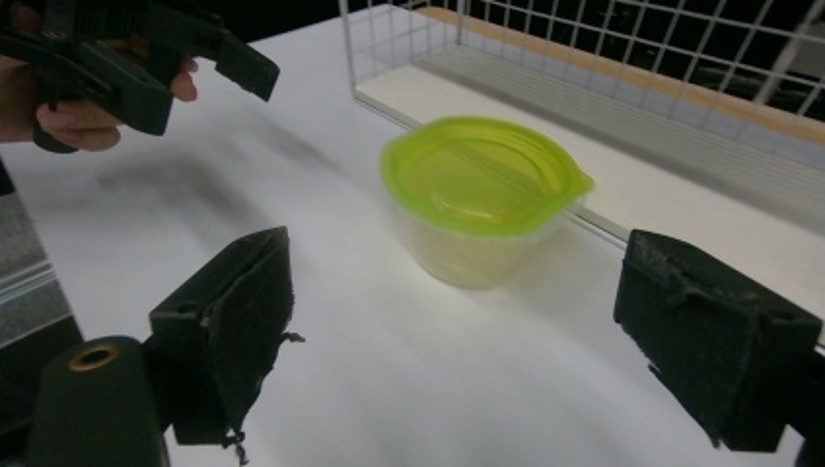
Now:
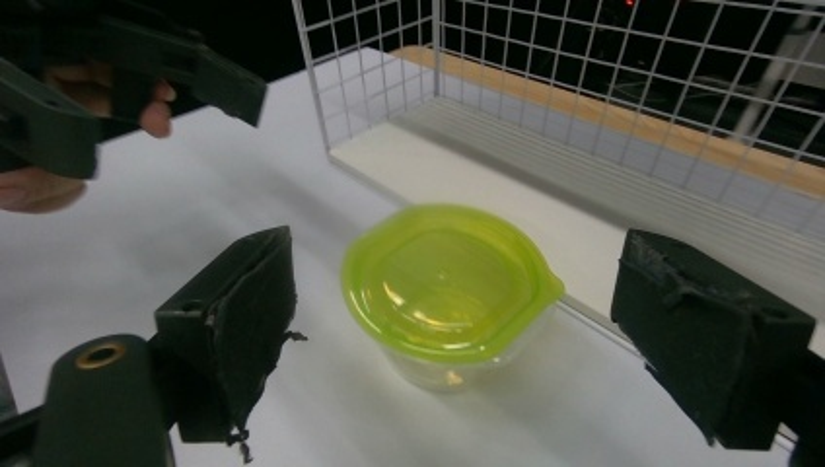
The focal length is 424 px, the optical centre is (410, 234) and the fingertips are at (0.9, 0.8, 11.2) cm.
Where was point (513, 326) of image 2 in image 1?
[544, 212]
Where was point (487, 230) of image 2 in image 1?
[518, 140]
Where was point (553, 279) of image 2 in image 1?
[584, 177]
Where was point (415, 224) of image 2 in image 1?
[447, 133]
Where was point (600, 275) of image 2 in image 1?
[619, 196]
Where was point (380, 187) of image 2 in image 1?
[405, 119]
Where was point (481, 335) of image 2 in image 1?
[513, 217]
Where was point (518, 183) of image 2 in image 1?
[540, 121]
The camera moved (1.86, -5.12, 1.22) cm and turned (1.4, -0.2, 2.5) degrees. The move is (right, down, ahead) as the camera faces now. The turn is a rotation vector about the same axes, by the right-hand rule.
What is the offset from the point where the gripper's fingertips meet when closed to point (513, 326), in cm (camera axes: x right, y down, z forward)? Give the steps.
Same point in image 1: (544, 212)
Lens distortion: small
Corrected for the turn = (544, 212) rotated by (-1.4, 0.2, -2.5) degrees = (545, 217)
Parallax in y = 217 - 326 = -109 px
Pixels from centre = 217 - 234 = -17 px
Depth = (focal length * move down - pixels from centre * move ahead) / parallax = (424 * (-5.12) - (-17) * 1.22) / (-109) = (-2170.88 - (-20.74)) / (-109) = -2150.14 / (-109) = 19.7 cm
Right of the camera = (x - centre x) * depth / focal length = (513 - 410) * 19.7 / 424 = 4.8 cm
Down from the camera = (y - centre y) * depth / focal length = (326 - 234) * 19.7 / 424 = 4.3 cm
From the fingertips = (right, down, depth) - fingertips = (4.8, 4.3, 19.7) - (0.9, 0.8, 11.2) = (3.9, 3.5, 8.5) cm
If I closed now, would that point be between the fingertips? no
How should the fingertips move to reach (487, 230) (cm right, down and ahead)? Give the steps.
Same point in image 1: (518, 140)
Lens distortion: small
Corrected for the turn = (518, 140) rotated by (-1.4, 0.2, -2.5) degrees = (515, 146)
Parallax in y = 146 - 230 = -84 px
Pixels from centre = 146 - 234 = -88 px
Depth = (focal length * move down - pixels from centre * move ahead) / parallax = (424 * (-5.12) - (-88) * 1.22) / (-84) = (-2170.88 - (-107.36)) / (-84) = -2063.52 / (-84) = 24.6 cm
Right of the camera = (x - centre x) * depth / focal length = (487 - 410) * 24.6 / 424 = 4.5 cm
Down from the camera = (y - centre y) * depth / focal length = (230 - 234) * 24.6 / 424 = -0.2 cm
From the fingertips = (right, down, depth) - fingertips = (4.5, -0.2, 24.6) - (0.9, 0.8, 11.2) = (3.6, -1.0, 13.4) cm
If I closed now, would that point be between the fingertips? no
